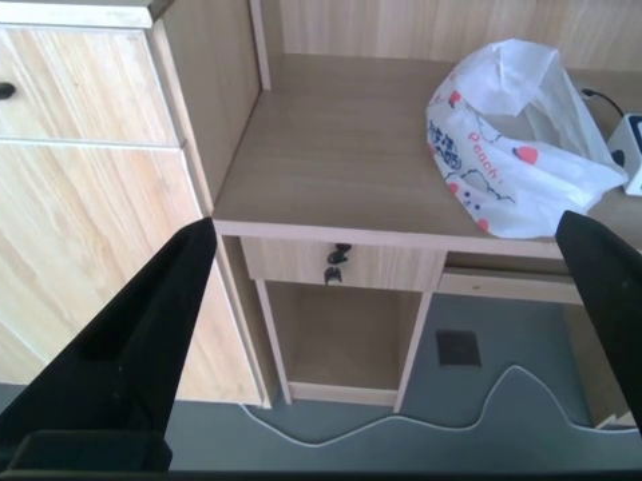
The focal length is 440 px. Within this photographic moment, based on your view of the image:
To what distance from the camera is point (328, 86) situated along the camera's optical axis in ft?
2.330

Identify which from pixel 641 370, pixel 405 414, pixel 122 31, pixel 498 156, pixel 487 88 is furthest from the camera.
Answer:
pixel 405 414

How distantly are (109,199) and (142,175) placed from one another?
0.210 feet

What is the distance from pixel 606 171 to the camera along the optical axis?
45.6cm

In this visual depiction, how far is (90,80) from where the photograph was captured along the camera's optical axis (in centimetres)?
41.3

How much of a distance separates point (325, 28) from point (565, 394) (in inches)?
36.73

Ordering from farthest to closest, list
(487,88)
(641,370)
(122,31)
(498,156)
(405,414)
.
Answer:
(405,414) → (487,88) → (498,156) → (122,31) → (641,370)

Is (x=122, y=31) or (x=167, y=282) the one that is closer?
(x=167, y=282)

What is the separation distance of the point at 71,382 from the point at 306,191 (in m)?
0.489

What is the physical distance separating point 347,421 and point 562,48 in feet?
2.743

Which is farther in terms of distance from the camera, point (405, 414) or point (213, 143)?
point (405, 414)

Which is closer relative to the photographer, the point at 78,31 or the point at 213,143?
the point at 78,31

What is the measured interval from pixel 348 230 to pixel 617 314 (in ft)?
1.387

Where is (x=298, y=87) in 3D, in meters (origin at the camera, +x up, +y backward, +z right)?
(0.242, -0.708, -0.034)

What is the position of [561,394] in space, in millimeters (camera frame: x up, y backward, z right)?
(-358, -978, 555)

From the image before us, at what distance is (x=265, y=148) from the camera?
613 mm

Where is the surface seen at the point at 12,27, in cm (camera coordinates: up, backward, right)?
(17.9, -38.5, -25.7)

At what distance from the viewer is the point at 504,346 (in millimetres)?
1049

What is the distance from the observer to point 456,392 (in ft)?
3.246

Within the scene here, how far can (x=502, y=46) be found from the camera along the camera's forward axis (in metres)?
0.634

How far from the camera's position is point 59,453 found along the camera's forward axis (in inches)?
2.58

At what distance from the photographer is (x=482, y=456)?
0.911 m

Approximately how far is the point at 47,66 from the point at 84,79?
3.1 cm
